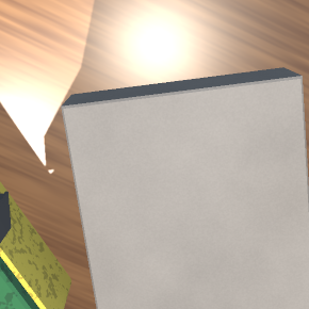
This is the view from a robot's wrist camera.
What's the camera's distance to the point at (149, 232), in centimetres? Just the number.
16.2
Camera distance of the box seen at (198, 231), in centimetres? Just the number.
16.2
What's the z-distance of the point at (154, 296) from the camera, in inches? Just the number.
6.7
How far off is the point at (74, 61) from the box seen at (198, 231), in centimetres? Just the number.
7.9
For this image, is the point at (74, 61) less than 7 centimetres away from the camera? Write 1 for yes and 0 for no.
0
